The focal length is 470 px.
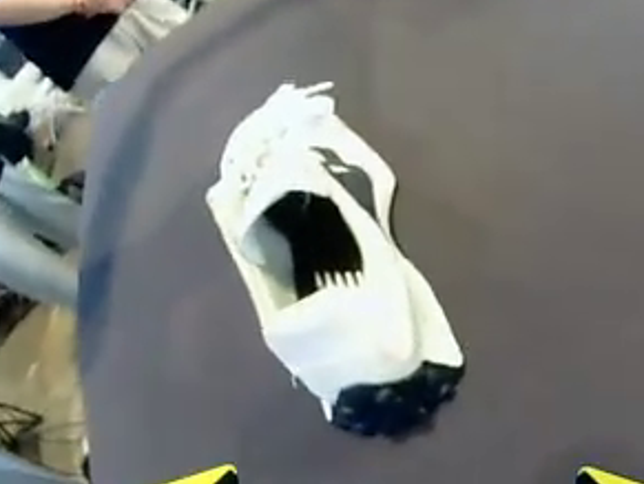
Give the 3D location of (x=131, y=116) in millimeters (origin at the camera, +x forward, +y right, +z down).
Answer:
(725, -326, -218)

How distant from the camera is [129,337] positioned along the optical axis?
1.439 feet

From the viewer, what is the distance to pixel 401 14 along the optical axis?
0.48m

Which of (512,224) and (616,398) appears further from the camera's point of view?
(512,224)

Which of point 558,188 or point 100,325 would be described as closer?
point 558,188

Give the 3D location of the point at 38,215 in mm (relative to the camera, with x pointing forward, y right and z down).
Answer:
(1384, -976, -123)

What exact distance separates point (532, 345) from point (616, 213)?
106 mm

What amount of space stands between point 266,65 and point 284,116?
0.26 meters

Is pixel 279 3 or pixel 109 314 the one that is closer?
pixel 109 314

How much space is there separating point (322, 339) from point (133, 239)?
39.7 cm

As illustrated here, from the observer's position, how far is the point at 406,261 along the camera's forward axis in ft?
1.01

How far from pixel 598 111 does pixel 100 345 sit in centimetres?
52.1

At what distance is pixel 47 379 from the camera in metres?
1.96

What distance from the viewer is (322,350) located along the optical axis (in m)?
0.20

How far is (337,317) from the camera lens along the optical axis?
0.633 feet

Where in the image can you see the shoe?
(324, 261)

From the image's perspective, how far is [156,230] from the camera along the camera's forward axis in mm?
501

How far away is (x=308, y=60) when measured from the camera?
0.52 m
